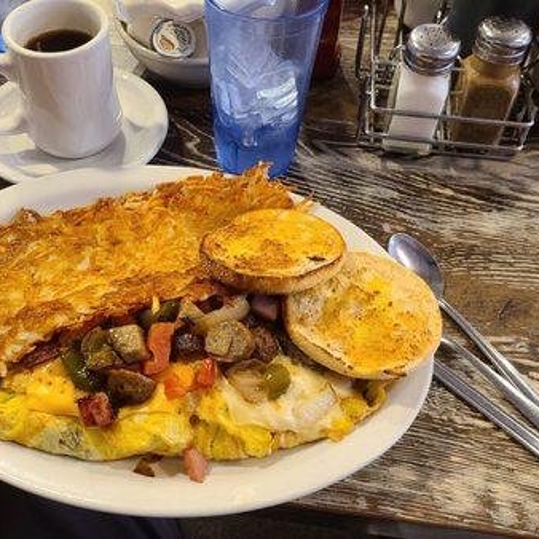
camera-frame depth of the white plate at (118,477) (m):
0.574
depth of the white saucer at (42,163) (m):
0.763
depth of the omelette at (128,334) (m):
0.591
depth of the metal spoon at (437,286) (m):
0.696
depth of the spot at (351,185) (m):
0.777
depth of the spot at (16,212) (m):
0.694
